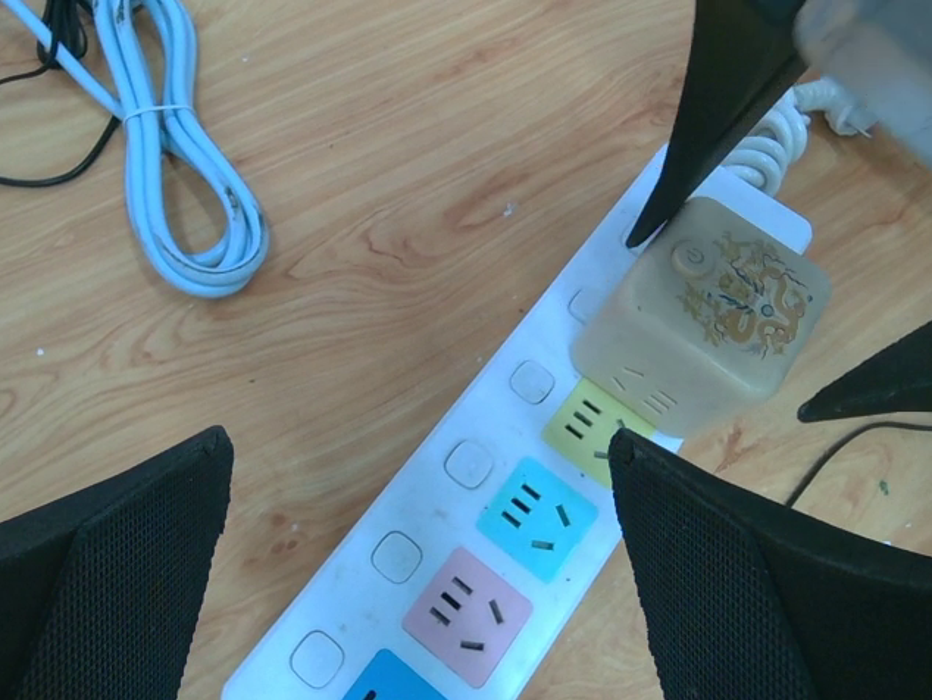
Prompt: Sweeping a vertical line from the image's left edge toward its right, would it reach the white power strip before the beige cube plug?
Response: yes

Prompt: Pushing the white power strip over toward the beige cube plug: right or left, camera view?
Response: right

